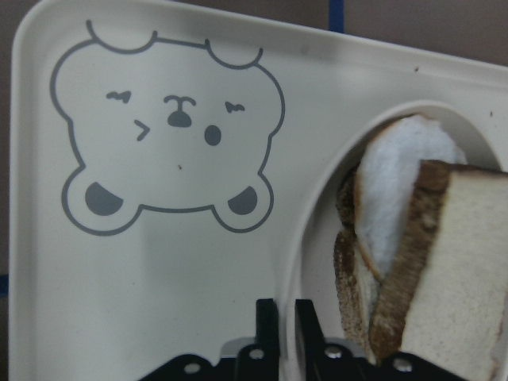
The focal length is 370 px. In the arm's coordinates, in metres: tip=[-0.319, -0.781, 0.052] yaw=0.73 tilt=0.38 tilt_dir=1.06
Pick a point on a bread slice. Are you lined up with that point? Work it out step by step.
Bread slice: pixel (440, 309)
Going straight down, the gripper lands at: (248, 296)
Error right in the picture ~ 0.074 m
Error up in the picture ~ 0.001 m
Picture right, in the arm's axes = (cos(yaw), sin(yaw)) = (cos(0.73), sin(0.73)) = (0.745, 0.667)
Picture up, in the arm's axes = (-sin(yaw), cos(yaw)) = (-0.667, 0.745)
Move = error right * picture right + error up * picture up = 0.074 * (0.745, 0.667) + 0.001 * (-0.667, 0.745) = (0.054, 0.050) m
New position = tip + move = (-0.319, -0.781) + (0.054, 0.050) = (-0.265, -0.731) m
Length of the move = sqrt(0.054**2 + 0.050**2) = 0.074 m
Lined up (within 0.02 m)? 0.074 >= 0.02, so no
